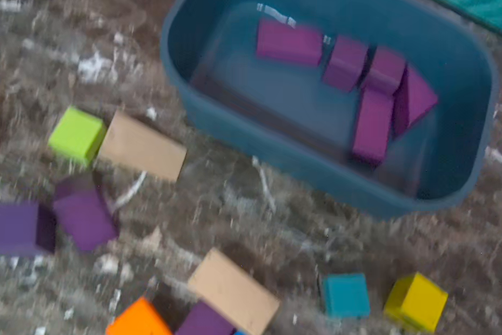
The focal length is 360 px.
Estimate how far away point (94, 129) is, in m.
0.280
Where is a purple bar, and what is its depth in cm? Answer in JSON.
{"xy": [285, 43], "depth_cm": 32.5}
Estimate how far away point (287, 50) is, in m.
0.324
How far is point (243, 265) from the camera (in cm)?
28.3
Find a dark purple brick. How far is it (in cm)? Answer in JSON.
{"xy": [22, 228], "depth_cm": 23.8}
